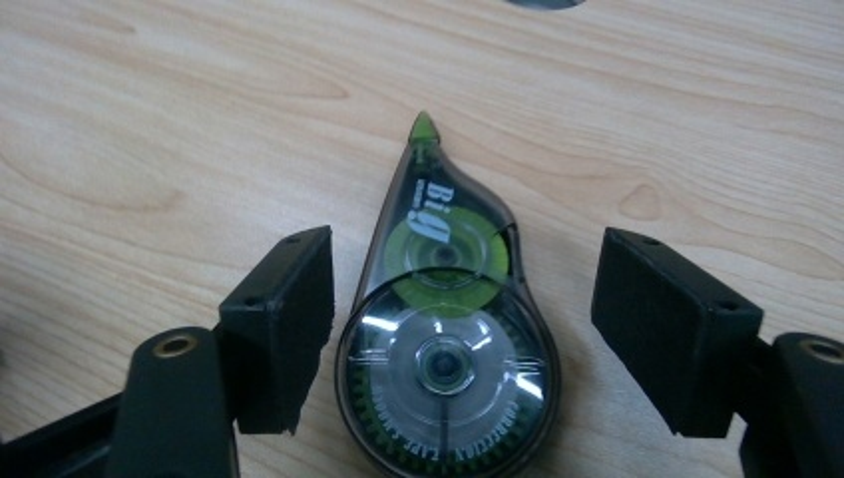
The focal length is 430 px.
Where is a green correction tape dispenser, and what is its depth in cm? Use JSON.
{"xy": [448, 383], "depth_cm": 9.2}
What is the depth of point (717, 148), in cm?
14.3
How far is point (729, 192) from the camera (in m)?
0.13
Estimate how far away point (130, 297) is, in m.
0.12
